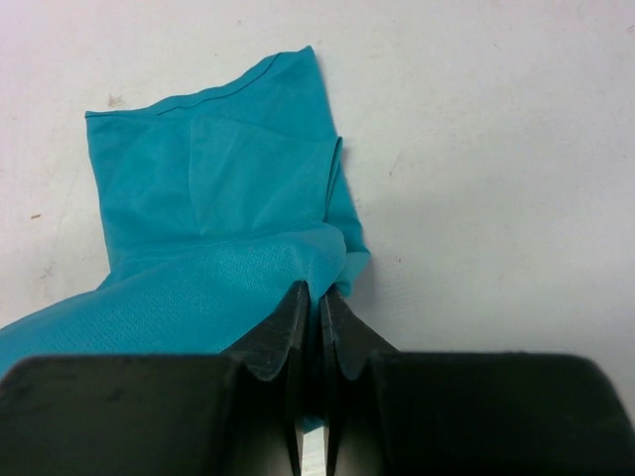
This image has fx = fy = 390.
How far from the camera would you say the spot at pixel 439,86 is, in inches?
12.4 in.
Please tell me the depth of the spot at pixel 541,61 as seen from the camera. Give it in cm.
30.5 cm.
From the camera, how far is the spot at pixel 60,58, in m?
0.399 m.
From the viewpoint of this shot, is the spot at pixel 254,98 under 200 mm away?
No.
